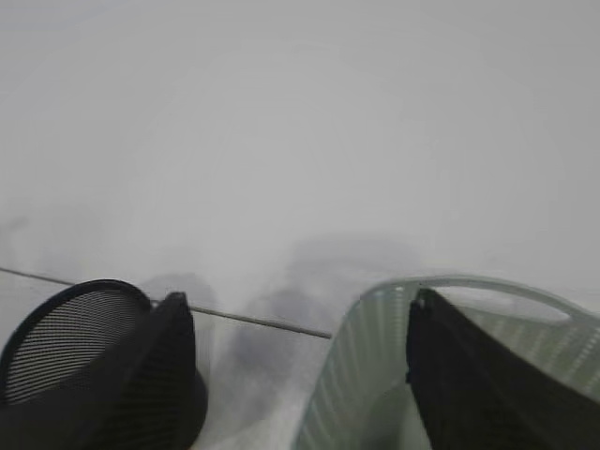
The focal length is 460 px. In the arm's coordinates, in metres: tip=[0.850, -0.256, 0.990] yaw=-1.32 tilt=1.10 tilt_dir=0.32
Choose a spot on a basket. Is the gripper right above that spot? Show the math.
Basket: at (375, 348)
Spot straight below the gripper: (333, 436)
Gap right in the image: about 0.028 m
Gap up in the image: about 0.049 m
Image right, in the arm's axes = (cos(yaw), sin(yaw)) = (cos(-1.32), sin(-1.32)) = (0.248, -0.969)
Image up, in the arm's axes = (-sin(yaw), cos(yaw)) = (0.969, 0.248)
Move = gap right * image right + gap up * image up = 0.028 * (0.248, -0.969) + 0.049 * (0.969, 0.248) = (0.054, -0.015) m
New position = tip + move = (0.850, -0.256) + (0.054, -0.015) = (0.904, -0.271) m
Length of the move = sqrt(0.054^2 + (-0.015)^2) = 0.056 m
Lined up (within 0.02 m)? 0.056 >= 0.02, so no
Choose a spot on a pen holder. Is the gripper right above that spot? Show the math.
Pen holder: at (66, 348)
Spot straight below the gripper: (333, 436)
Gap right in the image: about -0.157 m
Gap up in the image: about 0.054 m
Image right, in the arm's axes = (cos(yaw), sin(yaw)) = (cos(-1.32), sin(-1.32)) = (0.248, -0.969)
Image up, in the arm's axes = (-sin(yaw), cos(yaw)) = (0.969, 0.248)
Move = gap right * image right + gap up * image up = -0.157 * (0.248, -0.969) + 0.054 * (0.969, 0.248) = (0.013, 0.166) m
New position = tip + move = (0.850, -0.256) + (0.013, 0.166) = (0.863, -0.090) m
Length of the move = sqrt(0.013^2 + 0.166^2) = 0.167 m
Lined up (within 0.02 m)? 0.167 >= 0.02, so no
